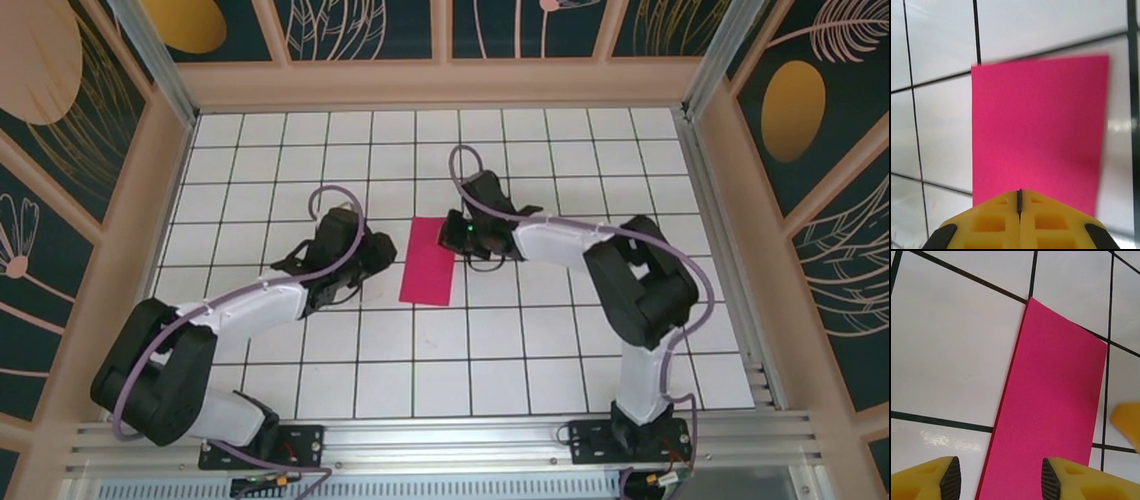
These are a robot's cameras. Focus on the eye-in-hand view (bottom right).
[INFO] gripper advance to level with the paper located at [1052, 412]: 102mm
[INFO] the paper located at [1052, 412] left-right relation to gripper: right
